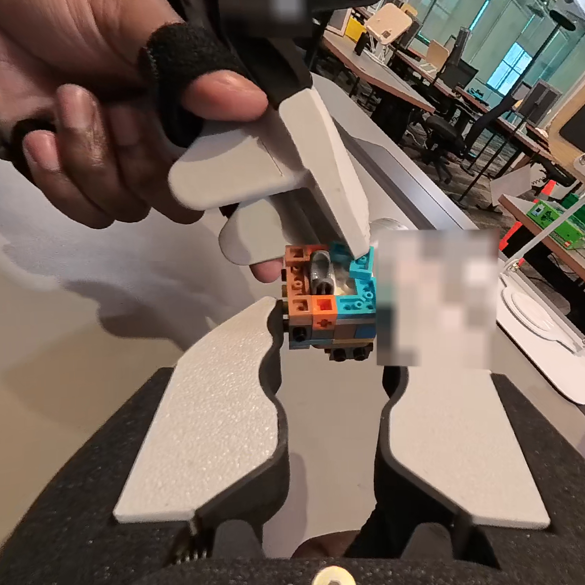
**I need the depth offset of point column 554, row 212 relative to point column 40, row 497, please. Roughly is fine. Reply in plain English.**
1370 millimeters more distance.

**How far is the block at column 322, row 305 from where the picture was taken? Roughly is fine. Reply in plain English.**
Maybe 129 millimeters.

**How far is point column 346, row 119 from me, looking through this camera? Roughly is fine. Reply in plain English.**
Somewhere near 704 millimeters.

